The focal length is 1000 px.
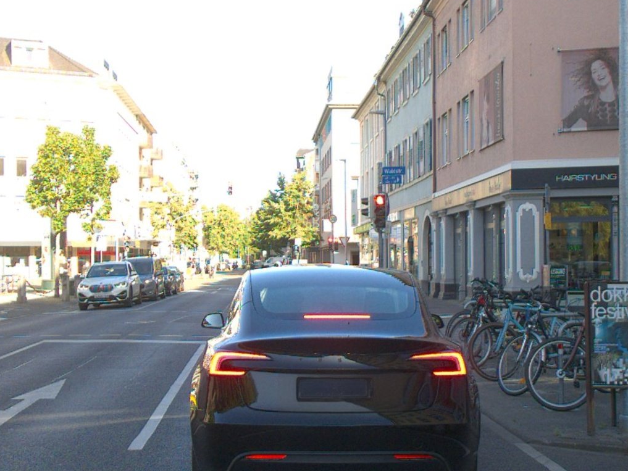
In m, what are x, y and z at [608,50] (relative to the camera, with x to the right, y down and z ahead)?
(7.87, -4.69, 26.85)

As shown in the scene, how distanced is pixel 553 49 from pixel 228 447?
23.4 metres

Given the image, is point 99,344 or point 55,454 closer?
point 55,454

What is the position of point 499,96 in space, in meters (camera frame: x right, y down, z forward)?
(5.39, -3.85, 29.08)

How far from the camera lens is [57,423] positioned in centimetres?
927

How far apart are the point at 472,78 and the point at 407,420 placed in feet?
92.6

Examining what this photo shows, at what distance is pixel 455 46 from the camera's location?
35829 millimetres

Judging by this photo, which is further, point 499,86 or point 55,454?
point 499,86

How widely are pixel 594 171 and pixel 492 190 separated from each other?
12.0ft

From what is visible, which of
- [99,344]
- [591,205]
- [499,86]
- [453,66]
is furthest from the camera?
[453,66]

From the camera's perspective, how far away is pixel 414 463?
5589mm

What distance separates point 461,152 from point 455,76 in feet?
9.06

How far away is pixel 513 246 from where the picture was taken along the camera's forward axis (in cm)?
2754

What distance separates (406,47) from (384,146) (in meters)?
11.2

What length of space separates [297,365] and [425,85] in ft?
123

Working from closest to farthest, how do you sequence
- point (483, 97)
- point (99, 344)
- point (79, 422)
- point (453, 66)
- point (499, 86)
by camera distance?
point (79, 422) < point (99, 344) < point (499, 86) < point (483, 97) < point (453, 66)

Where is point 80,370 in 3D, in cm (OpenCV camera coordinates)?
(-325, 180, 1381)

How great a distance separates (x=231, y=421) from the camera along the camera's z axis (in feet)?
18.8

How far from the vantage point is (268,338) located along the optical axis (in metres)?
5.74

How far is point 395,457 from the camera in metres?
5.59

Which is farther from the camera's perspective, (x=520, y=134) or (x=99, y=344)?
(x=520, y=134)

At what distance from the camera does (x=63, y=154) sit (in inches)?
1707

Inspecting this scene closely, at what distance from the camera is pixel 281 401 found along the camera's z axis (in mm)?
5748
